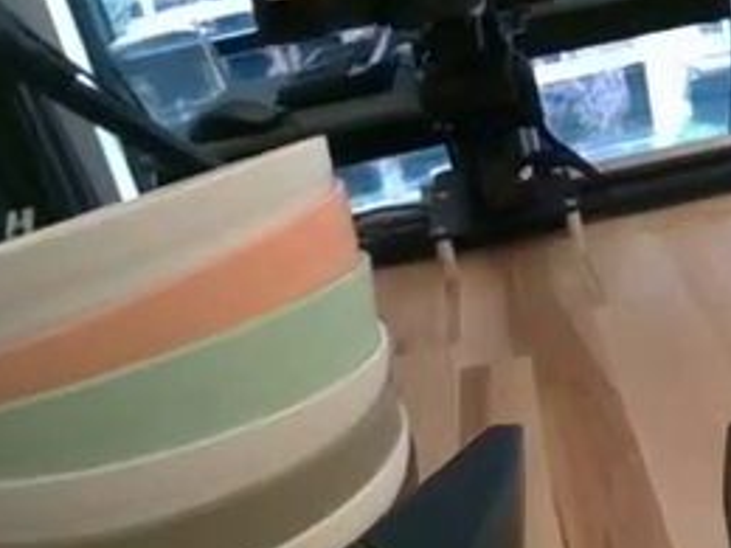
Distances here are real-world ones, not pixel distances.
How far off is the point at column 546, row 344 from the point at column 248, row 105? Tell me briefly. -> Roughly 71.8 centimeters.
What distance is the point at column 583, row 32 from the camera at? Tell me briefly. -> 107.4 centimeters, roughly.
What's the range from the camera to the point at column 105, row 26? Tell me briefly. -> Estimated at 378.7 centimeters.
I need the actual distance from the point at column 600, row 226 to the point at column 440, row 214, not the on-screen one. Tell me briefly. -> About 13.6 centimeters apart.
